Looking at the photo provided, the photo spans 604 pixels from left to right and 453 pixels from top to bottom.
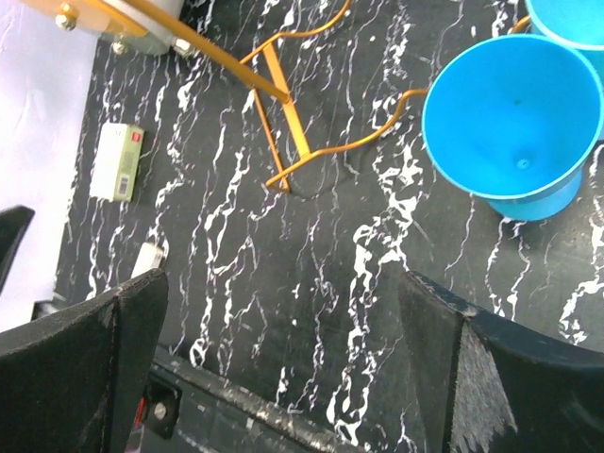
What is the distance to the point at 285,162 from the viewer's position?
0.479 meters

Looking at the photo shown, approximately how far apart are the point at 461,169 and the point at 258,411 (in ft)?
1.184

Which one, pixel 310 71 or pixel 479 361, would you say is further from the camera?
pixel 310 71

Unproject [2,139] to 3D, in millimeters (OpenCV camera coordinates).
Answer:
(-481, -140, 652)

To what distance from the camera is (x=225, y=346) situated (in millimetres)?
500

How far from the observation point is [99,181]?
61.2 centimetres

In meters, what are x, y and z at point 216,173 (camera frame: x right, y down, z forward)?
(-0.111, -0.069, 0.535)

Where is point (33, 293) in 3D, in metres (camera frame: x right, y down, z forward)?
(-0.485, 0.120, 0.731)

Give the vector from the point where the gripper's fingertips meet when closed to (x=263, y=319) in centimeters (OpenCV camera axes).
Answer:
(-3.6, 8.9, 32.4)

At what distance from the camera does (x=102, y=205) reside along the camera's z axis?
0.666 meters

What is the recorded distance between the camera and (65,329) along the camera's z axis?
8.7 cm

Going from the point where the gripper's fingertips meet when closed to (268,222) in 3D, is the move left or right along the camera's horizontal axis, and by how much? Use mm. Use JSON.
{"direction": "left", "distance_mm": 31}

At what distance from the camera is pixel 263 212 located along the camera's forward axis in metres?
0.488

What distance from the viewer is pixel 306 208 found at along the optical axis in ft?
1.497

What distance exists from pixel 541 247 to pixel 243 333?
0.327 m

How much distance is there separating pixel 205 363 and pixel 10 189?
45.9 centimetres

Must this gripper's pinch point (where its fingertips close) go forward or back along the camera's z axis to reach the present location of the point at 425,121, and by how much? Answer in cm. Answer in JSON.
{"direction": "forward", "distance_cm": 7.7}

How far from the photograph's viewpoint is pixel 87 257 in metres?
0.676

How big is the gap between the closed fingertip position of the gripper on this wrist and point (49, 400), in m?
0.083

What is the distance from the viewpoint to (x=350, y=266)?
0.421 m

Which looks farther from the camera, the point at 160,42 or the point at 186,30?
the point at 160,42

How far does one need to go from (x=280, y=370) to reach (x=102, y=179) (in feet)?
1.281

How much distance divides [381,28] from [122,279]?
1.630ft

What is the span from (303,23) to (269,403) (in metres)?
0.443

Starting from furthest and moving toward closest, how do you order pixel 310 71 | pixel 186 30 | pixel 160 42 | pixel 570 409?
pixel 160 42 > pixel 310 71 > pixel 186 30 > pixel 570 409

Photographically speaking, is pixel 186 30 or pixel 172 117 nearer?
pixel 186 30

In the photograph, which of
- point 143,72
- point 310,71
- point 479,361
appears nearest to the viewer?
point 479,361
